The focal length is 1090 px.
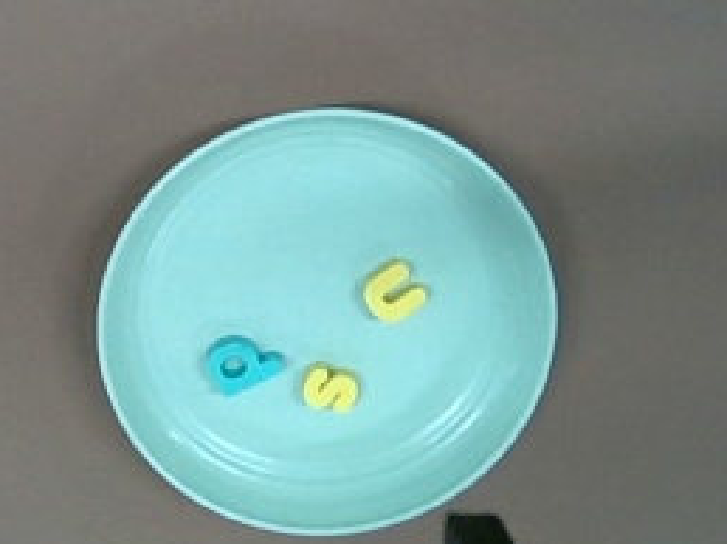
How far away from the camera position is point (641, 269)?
514 mm

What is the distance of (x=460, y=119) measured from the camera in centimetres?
47.6

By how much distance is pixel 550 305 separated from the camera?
485 millimetres

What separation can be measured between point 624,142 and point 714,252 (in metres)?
0.07

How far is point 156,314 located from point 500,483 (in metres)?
0.18

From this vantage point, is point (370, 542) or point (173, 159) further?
point (370, 542)

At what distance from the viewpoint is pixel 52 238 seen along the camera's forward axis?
470 mm

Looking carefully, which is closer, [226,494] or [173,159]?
[173,159]

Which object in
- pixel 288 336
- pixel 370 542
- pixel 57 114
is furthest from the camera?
pixel 370 542

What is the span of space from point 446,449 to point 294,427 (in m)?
0.07

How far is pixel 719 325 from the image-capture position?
52.9 centimetres

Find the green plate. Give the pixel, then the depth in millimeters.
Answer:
(226,238), 477 millimeters

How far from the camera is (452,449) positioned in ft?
1.70

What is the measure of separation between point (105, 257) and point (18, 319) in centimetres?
5.0

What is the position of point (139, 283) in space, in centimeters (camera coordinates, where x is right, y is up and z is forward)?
(-9.8, -0.5, 47.1)

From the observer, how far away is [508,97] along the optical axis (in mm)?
476

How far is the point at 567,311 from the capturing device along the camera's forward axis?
1.694 ft

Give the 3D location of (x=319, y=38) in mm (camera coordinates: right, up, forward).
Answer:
(-19, 99, 455)
